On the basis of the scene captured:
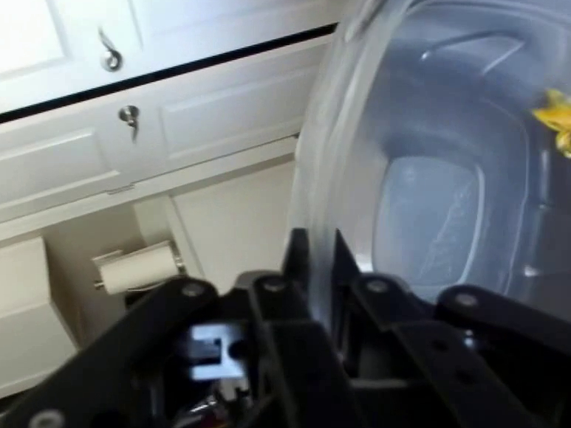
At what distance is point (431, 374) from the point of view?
3.74 inches

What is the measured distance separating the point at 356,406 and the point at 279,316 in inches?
1.41

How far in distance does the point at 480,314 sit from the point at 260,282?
0.161 feet

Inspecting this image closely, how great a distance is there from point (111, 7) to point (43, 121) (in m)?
0.18

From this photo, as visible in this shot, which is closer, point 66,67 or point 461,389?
point 461,389

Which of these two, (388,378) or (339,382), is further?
(388,378)

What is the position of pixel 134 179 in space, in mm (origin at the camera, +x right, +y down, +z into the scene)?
(-222, -51, 773)

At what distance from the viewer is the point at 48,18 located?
53.3 cm

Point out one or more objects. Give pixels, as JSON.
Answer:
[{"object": "lunchbox", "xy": [427, 199]}]

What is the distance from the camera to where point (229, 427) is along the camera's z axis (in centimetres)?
11.6

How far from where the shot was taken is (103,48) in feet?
1.91

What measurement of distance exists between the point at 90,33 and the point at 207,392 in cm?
53.4

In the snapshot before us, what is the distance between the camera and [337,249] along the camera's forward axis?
0.500 feet

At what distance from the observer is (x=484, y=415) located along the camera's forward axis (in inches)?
3.25

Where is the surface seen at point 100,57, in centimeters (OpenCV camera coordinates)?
(-20.6, -17.6, 58.7)

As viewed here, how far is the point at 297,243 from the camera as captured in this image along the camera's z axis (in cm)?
15.8

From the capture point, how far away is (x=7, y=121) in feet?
2.08
